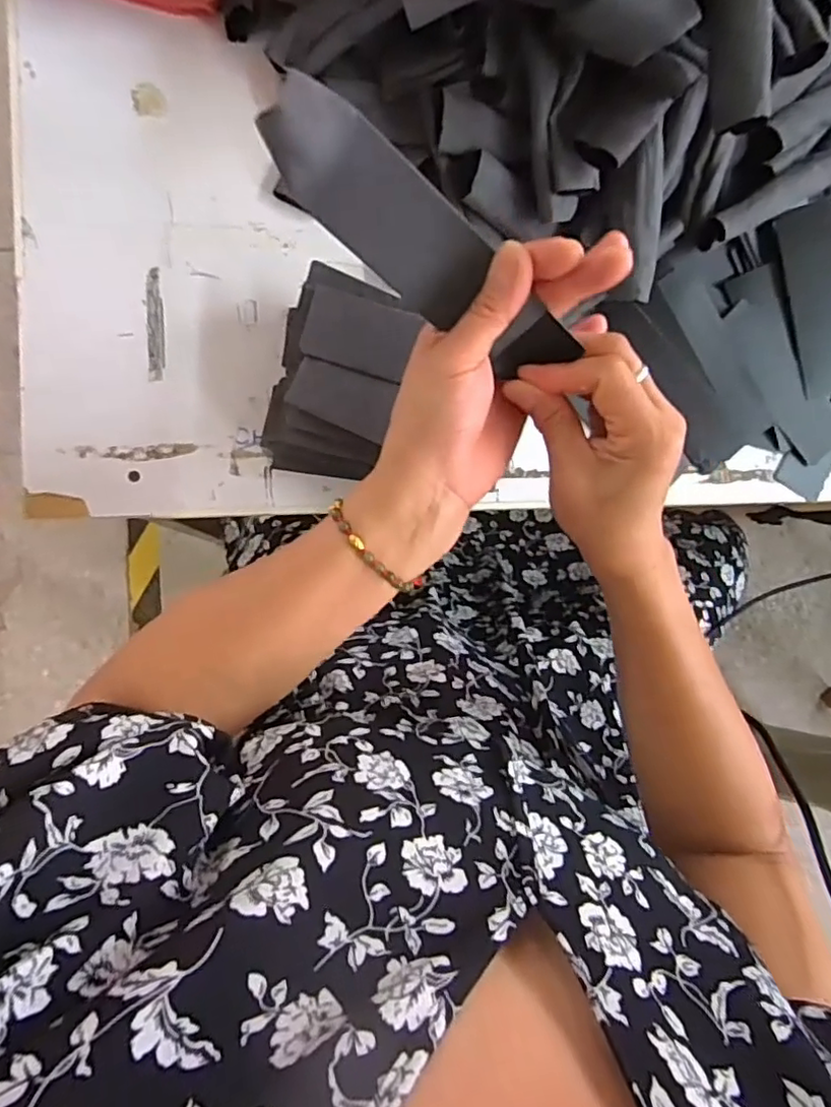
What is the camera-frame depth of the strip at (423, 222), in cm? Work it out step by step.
Edge pixels: (284, 75), (570, 363)
Physical size parallel to the image plane ≈ 18.6 cm
Apparent size = √((570 − 284)² + (363 − 75)²) = 406 px
Focal length ≈ 620 px
Depth = focal length × physical size / apparent size = 620 × 18.6 / 406 = 28.4 cm
